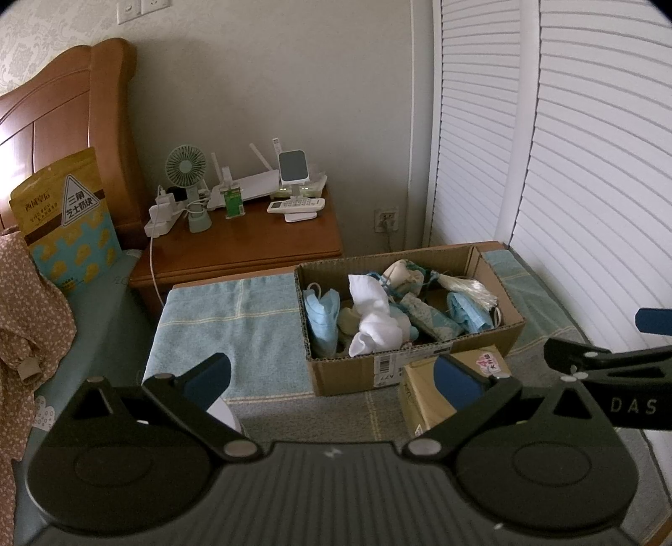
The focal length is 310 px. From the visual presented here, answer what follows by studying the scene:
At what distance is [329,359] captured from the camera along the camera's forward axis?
0.854 feet

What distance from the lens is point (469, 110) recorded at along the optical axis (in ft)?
2.009

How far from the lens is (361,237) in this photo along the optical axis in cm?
108.3

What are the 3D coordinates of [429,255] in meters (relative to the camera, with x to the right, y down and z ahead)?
(0.119, -0.032, 0.373)

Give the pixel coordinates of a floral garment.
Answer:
[25,319]

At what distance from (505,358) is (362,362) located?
0.604 ft

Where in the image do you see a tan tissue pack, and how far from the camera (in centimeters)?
(424, 391), 23.6 centimeters

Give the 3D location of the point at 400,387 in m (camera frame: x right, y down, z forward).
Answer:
(0.064, 0.099, 0.281)

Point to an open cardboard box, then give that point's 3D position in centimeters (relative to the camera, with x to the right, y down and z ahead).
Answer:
(344, 375), at (1.1, 8.5, 27.7)

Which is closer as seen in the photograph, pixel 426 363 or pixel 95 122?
pixel 426 363

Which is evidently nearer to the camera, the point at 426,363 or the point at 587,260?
the point at 426,363

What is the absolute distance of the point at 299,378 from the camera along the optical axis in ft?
1.066

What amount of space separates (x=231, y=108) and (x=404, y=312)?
75.8 centimetres

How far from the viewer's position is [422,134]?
852 millimetres

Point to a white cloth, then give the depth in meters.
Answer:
(374, 319), 0.276 meters

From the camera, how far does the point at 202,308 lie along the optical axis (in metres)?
0.416

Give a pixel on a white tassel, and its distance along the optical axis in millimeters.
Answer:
(471, 290), 353 millimeters

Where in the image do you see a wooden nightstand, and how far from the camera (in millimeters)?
[261, 248], 633 millimeters

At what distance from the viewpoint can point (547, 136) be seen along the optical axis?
1.159 feet

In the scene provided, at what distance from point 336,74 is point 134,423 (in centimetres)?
91.6

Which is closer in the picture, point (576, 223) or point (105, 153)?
point (576, 223)

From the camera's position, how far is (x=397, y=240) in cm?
110.3

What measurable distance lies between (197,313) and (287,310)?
131mm
